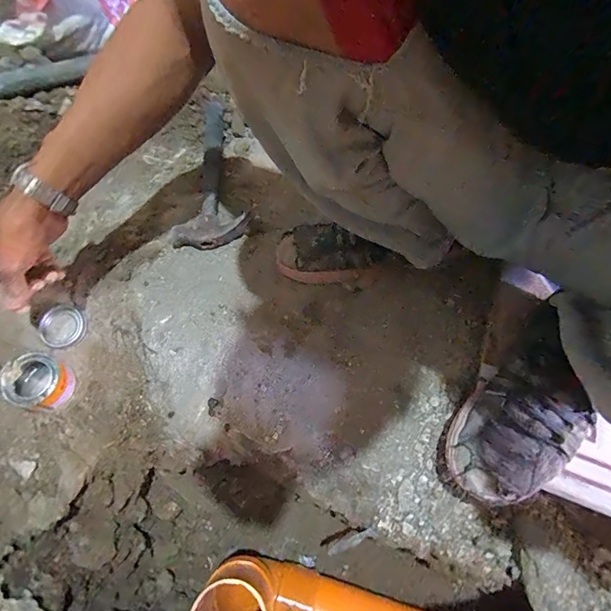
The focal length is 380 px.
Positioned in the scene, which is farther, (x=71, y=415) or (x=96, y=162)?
(x=71, y=415)

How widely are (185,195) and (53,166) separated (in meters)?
0.25

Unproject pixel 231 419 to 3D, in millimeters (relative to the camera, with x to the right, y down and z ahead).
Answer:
(-94, 145, 475)

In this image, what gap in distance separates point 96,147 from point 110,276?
212 millimetres

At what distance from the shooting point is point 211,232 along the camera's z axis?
575mm

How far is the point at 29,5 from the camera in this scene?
23.39 inches

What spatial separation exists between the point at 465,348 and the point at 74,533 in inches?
21.95

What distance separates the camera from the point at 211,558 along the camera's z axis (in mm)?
592

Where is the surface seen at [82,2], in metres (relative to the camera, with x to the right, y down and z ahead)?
(-0.370, -0.499, 0.642)

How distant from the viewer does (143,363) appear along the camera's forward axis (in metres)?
0.52

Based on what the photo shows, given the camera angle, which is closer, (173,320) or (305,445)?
(305,445)

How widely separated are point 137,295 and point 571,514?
61.1 centimetres

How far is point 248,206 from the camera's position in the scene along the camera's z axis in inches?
25.37

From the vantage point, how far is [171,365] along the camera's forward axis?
0.51 meters

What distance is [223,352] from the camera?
51.5 cm

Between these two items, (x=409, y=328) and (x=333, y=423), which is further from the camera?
(x=409, y=328)

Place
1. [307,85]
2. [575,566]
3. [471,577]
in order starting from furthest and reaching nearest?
[471,577] > [575,566] > [307,85]

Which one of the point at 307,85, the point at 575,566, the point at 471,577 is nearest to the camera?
the point at 307,85

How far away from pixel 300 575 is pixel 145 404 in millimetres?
343

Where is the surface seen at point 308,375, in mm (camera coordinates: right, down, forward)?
(3, 94, 502)

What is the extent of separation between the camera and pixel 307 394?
0.49 m

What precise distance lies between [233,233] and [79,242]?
0.781 ft

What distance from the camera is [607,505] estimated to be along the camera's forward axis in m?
0.41
